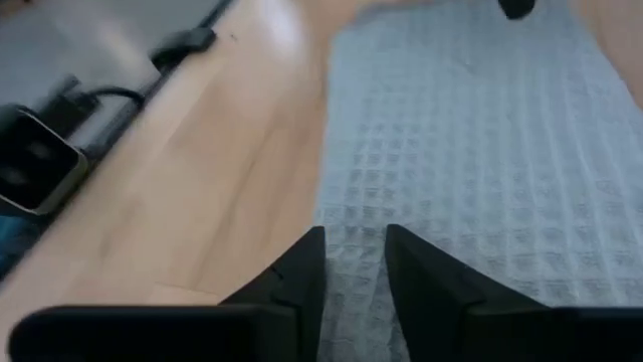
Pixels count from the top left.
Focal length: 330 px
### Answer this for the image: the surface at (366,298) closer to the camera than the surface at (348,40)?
Yes.

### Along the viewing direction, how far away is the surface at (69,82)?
~20.2 cm.

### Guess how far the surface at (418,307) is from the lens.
~7.8 cm.

